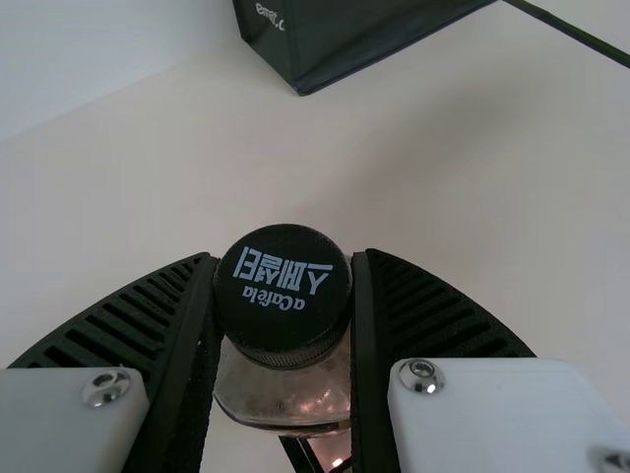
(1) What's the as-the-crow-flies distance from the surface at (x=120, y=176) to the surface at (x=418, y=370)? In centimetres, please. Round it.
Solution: The distance separating the surface at (x=120, y=176) and the surface at (x=418, y=370) is roughly 34 cm.
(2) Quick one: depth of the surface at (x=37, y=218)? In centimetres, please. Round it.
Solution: The distance from the camera to the surface at (x=37, y=218) is 32 cm.
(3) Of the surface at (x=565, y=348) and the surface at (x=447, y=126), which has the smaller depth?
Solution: Weighing the surface at (x=565, y=348) against the surface at (x=447, y=126) for camera distance, the nearer is the surface at (x=565, y=348).
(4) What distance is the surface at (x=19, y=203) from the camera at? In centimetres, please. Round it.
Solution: The surface at (x=19, y=203) lies at roughly 33 cm from the camera.
